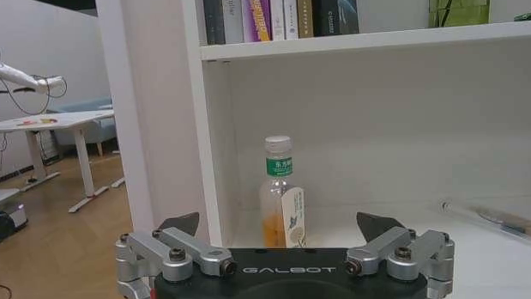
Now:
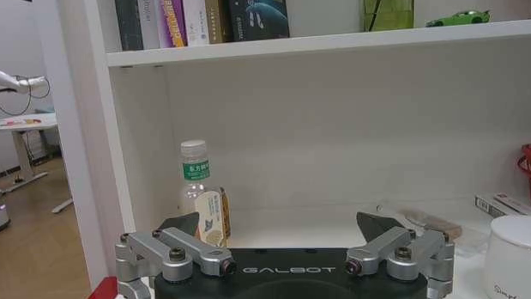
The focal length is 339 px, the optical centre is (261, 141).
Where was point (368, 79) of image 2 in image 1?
[435, 75]
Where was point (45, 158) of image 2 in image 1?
[55, 158]
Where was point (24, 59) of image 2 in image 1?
[36, 59]
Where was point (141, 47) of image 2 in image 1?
[224, 41]
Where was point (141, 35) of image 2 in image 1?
[223, 29]
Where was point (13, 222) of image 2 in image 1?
[30, 221]
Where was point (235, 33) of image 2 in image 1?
[324, 27]
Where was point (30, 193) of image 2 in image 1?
[44, 193]
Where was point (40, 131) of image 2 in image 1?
[51, 131]
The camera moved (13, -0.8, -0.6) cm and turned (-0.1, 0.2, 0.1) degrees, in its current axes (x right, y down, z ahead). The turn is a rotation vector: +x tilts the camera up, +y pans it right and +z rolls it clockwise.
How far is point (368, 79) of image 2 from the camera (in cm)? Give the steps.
Match in image 1: (435, 75)
Lens distortion: small
With the camera's turn undone = (435, 75) rotated by (0.1, -0.2, -0.1) degrees = (433, 74)
Disparity in x = 433 − 368 = 65 px
Pixels from centre = 433 − 261 = 172 px
Depth = (focal length × move right − pixels from centre × move ahead) ÷ disparity = (339 × 13 − 172 × (-0.6)) ÷ 65 = (4407 − (-103.2)) ÷ 65 = 4510.2 ÷ 65 = 69.4 cm
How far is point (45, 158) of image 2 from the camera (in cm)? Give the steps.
Match in image 1: (55, 158)
Lens distortion: small
With the camera's turn undone = (55, 158) rotated by (0.1, -0.2, -0.1) degrees = (53, 158)
Disparity in x = 53 − 45 = 8 px, too small to triangulate
Depth by eye ≈ 469.4 cm
